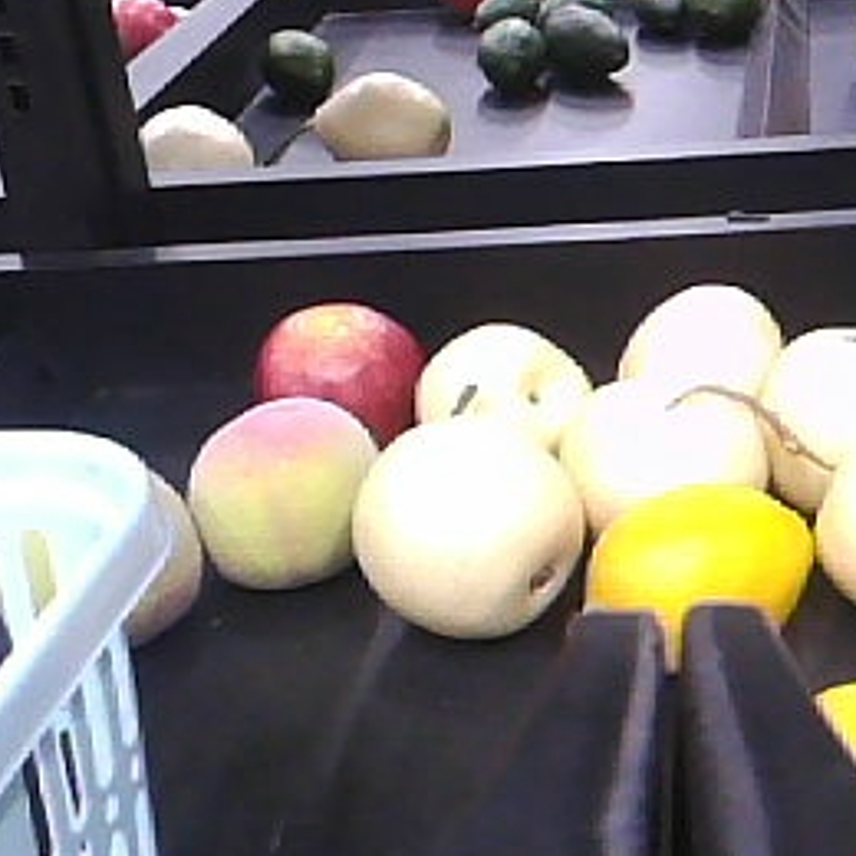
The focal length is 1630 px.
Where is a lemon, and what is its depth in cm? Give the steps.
Location: (689, 544)
Edge pixels: (588, 608), (803, 527)
Span in the image = sqrt((803 - 588)^2 + (608 - 527)^2) = 230 px
Actual span ≈ 8.4 cm
Distance from the camera = focal length * actual span / span in the image = 1630 * 8.4 / 230 = 59.5 cm
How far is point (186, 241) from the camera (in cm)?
92.1
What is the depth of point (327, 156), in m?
1.17
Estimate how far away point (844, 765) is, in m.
0.09
